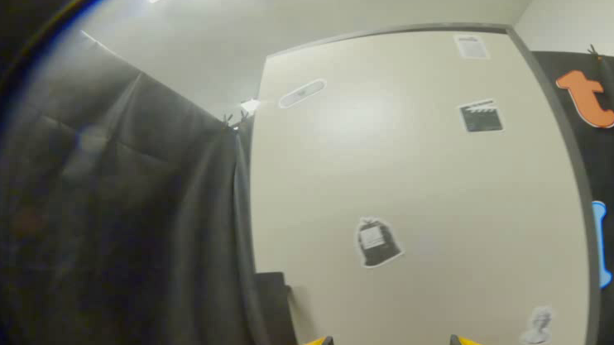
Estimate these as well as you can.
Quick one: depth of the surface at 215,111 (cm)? 146.5 centimetres
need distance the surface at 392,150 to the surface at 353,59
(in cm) 17.6 centimetres
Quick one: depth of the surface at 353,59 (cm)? 34.7 centimetres
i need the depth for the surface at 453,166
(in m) 0.242 metres
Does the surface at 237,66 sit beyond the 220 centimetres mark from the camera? No
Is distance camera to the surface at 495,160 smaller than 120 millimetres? No
